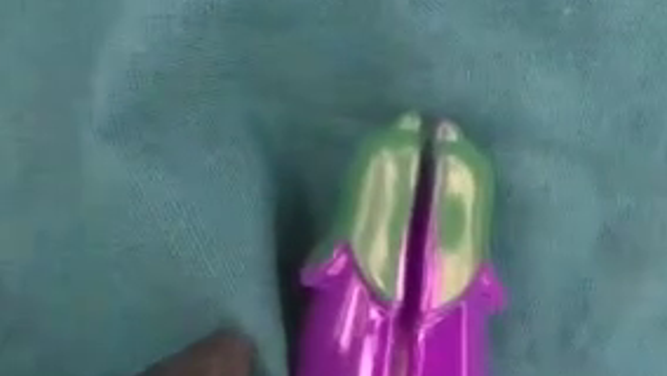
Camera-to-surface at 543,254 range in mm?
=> 121
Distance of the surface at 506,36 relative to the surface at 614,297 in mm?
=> 46
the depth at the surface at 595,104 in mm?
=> 116
